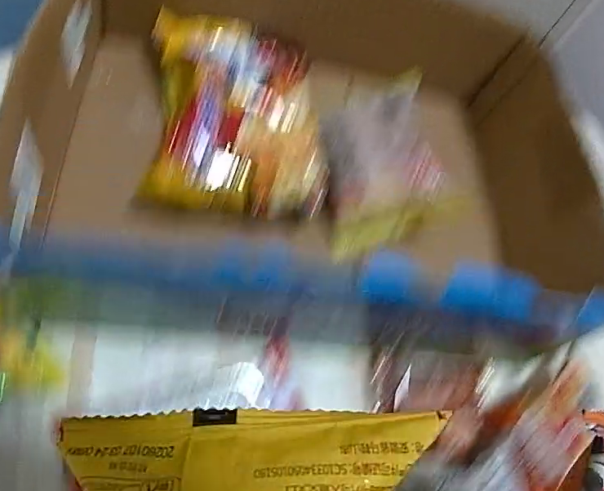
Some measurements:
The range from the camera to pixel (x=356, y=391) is 274 millimetres.
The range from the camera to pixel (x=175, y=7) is 310 millimetres.
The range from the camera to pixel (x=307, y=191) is 296 millimetres.
